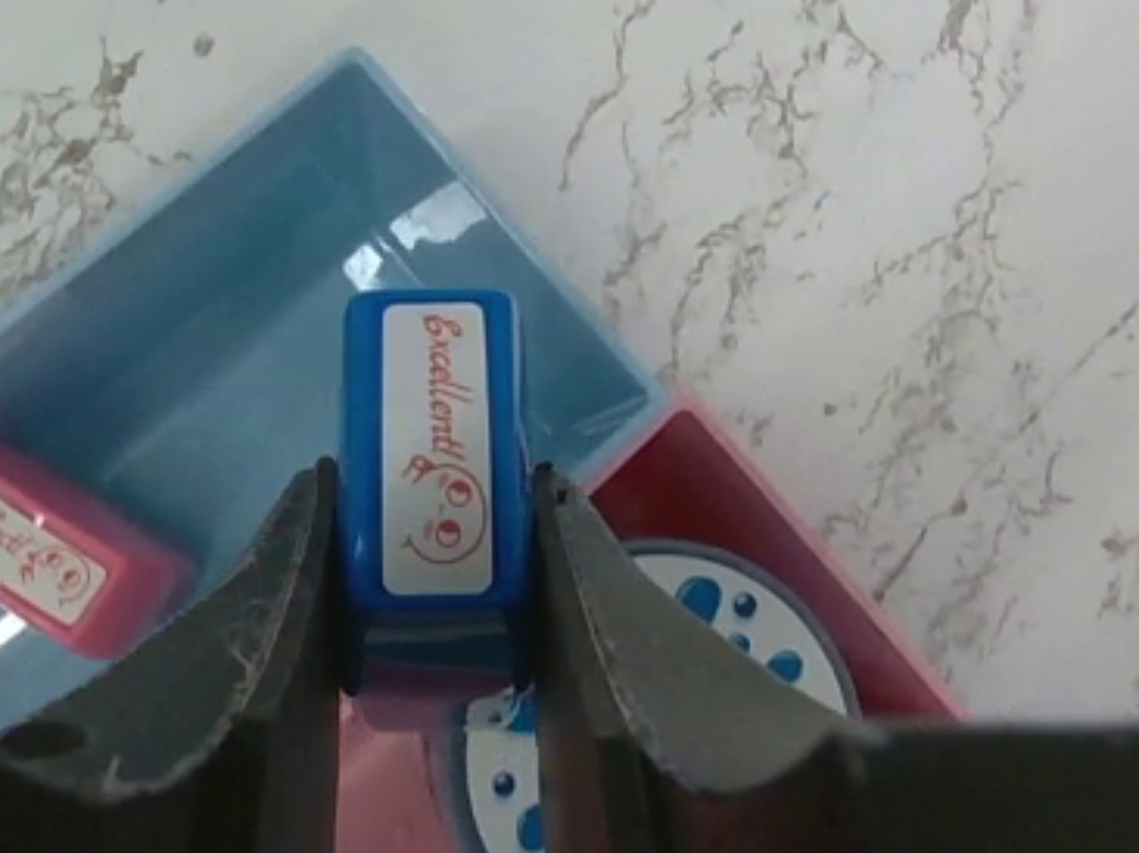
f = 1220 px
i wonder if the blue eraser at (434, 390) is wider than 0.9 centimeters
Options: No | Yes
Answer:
Yes
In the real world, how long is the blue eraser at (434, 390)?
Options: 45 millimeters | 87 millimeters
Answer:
45 millimeters
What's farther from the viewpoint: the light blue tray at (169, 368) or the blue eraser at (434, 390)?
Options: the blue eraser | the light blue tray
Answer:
the light blue tray
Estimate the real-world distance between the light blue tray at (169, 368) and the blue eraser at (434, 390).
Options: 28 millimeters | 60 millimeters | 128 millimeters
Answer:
128 millimeters
